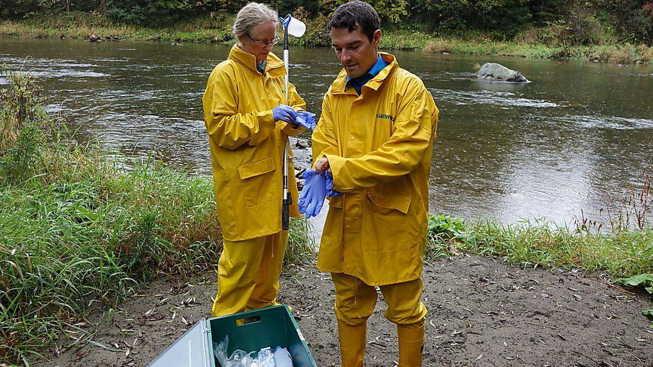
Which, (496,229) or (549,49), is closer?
(496,229)

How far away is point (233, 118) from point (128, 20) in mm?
30821

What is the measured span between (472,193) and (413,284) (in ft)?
14.5

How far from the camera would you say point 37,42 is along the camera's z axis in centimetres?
2323

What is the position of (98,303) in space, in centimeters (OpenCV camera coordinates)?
(-135, 71, 313)

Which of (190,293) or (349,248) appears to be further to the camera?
(190,293)

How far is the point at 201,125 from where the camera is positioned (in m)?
9.35

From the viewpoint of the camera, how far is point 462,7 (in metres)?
28.0

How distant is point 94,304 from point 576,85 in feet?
49.0

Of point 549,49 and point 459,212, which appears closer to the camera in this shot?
point 459,212

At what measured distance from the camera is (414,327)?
7.66ft

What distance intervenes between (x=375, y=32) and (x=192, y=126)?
7513 mm

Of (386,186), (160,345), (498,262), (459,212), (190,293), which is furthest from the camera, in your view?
(459,212)

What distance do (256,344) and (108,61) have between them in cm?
1639

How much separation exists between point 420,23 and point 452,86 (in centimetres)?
1663

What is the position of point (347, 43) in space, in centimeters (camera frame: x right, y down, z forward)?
(9, -57, 216)

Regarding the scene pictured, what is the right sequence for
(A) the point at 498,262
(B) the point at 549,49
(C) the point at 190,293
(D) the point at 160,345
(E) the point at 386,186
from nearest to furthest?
(E) the point at 386,186 < (D) the point at 160,345 < (C) the point at 190,293 < (A) the point at 498,262 < (B) the point at 549,49

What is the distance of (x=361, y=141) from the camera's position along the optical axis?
2.29 metres

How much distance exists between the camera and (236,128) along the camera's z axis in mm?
2539

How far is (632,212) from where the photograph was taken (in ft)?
19.4

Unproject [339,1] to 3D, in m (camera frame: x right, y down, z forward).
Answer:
(0.69, -9.78, 28.53)

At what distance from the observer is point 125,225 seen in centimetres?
345

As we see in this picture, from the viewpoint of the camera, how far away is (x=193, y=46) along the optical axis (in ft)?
78.6
